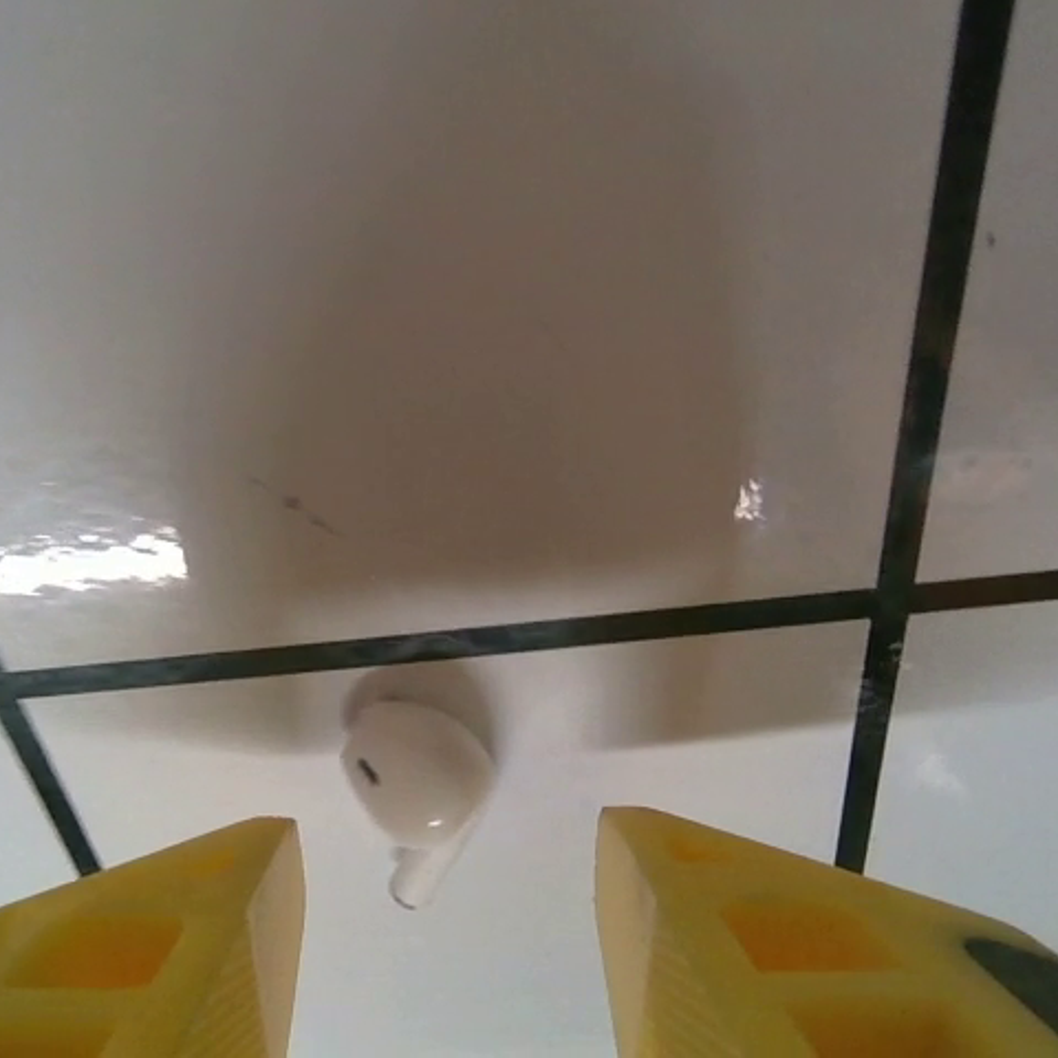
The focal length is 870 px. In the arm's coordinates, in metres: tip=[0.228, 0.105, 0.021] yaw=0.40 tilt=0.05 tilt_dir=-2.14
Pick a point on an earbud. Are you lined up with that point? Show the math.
Earbud: at (419, 772)
Where the gripper would land: (448, 799)
Gap right in the picture ≈ -0.003 m
Gap up in the picture ≈ 0.002 m
Picture right, in the arm's axes = (cos(yaw), sin(yaw)) = (cos(0.40), sin(0.40)) = (0.921, 0.389)
Picture up, in the arm's axes = (-sin(yaw), cos(yaw)) = (-0.389, 0.921)
Move = gap right × picture right + gap up × picture up = -0.003 × (0.921, 0.389) + 0.002 × (-0.389, 0.921) = (-0.004, 0.001) m
New position = tip + move = (0.228, 0.105) + (-0.004, 0.001) = (0.224, 0.106) m
Distance to move = √((-0.004)² + 0.001²) = 0.004 m
Lined up (within 0.02 m)? 0.004 < 0.02, so yes
